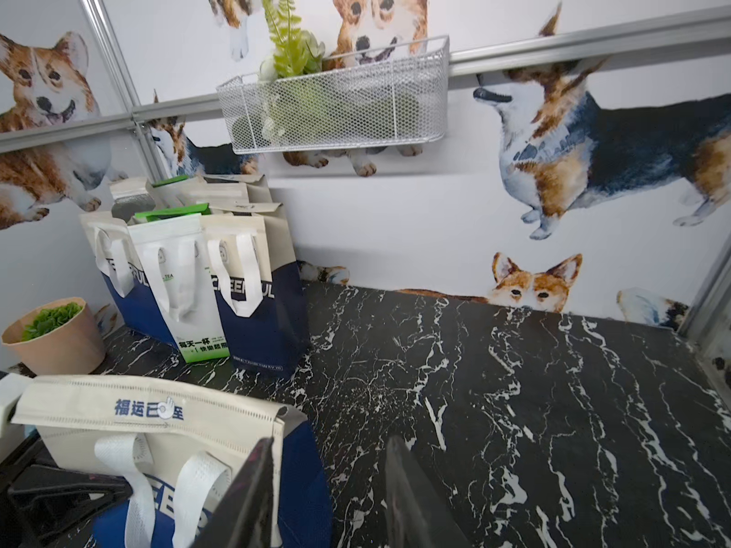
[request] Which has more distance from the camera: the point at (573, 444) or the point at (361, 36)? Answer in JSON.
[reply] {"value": "point at (361, 36)"}
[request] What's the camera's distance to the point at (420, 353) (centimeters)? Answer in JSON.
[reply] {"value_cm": 56.4}
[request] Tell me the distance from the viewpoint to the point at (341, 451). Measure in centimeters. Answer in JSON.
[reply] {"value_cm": 42.3}
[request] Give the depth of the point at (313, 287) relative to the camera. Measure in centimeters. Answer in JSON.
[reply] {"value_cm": 76.7}
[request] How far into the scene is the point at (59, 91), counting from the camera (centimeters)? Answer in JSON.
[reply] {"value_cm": 59.7}
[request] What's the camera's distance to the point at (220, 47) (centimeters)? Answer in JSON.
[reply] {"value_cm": 61.9}
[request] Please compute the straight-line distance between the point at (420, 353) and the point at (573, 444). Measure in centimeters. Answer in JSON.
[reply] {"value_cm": 23.0}
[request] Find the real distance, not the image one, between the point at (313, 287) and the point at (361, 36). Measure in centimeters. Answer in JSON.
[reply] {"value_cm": 49.2}
